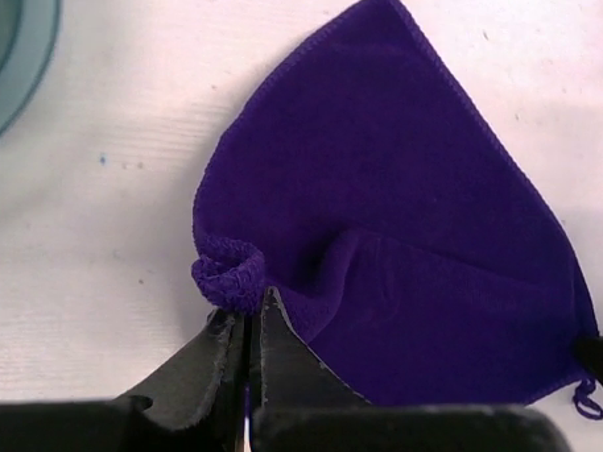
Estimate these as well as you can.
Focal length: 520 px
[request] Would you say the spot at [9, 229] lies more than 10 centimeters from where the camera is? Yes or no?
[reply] yes
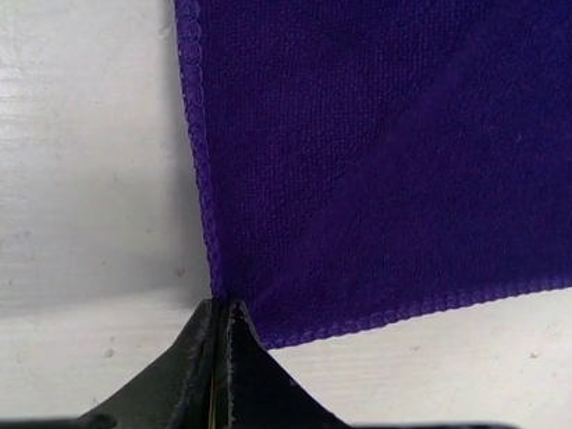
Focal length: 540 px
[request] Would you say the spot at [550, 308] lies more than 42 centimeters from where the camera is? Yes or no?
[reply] no
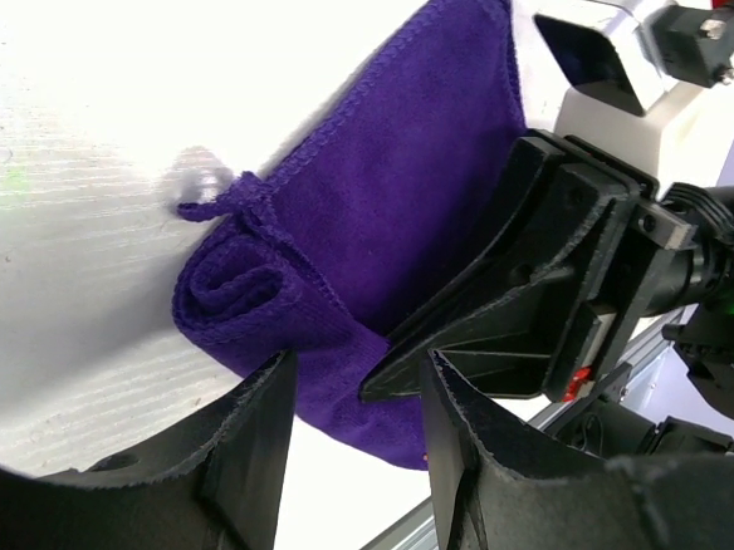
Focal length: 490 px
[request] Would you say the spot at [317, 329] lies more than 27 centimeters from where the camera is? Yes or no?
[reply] no
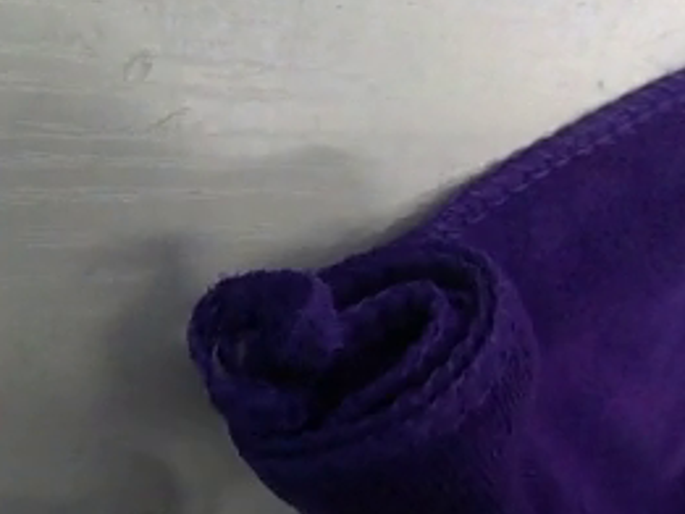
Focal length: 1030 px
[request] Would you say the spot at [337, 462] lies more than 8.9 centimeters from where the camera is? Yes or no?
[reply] yes
